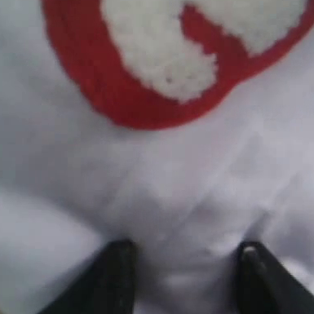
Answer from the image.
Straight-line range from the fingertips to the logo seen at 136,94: 59 mm.
